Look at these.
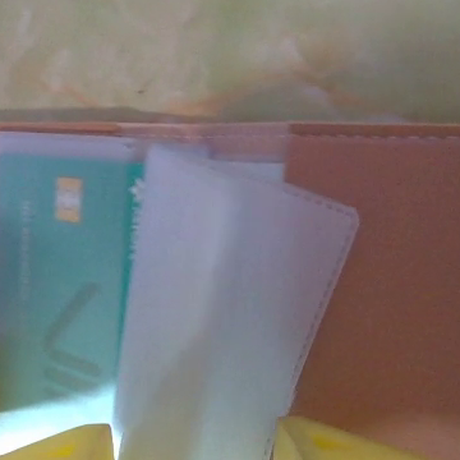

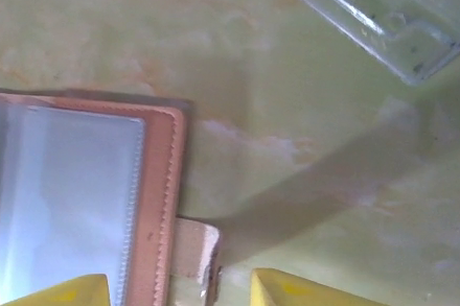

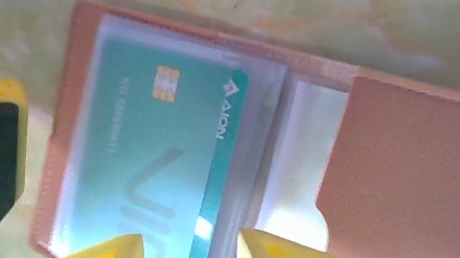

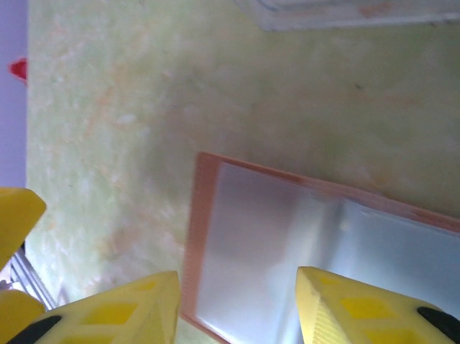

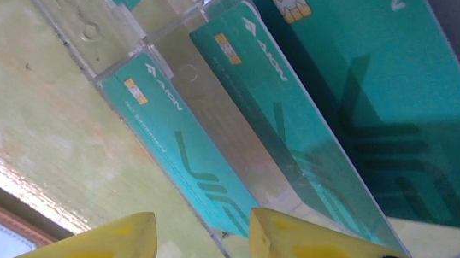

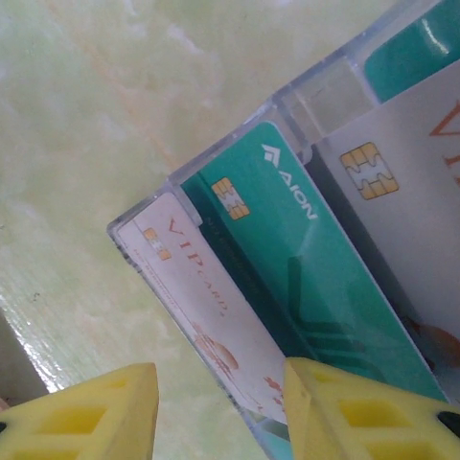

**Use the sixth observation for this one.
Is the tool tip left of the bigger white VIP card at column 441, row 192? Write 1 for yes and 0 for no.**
1

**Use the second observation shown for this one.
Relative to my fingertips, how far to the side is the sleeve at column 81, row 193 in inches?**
1.5 left

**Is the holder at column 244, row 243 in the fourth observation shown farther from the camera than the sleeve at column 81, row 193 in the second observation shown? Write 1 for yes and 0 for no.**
0

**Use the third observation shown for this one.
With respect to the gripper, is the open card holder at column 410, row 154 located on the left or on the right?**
right

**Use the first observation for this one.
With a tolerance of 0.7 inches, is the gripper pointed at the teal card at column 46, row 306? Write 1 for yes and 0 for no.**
0

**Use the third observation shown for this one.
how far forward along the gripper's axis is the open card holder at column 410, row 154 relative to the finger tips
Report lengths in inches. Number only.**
1.1

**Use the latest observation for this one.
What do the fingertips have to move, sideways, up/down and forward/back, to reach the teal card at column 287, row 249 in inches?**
0.6 right, then 1.2 up, then 0.4 forward

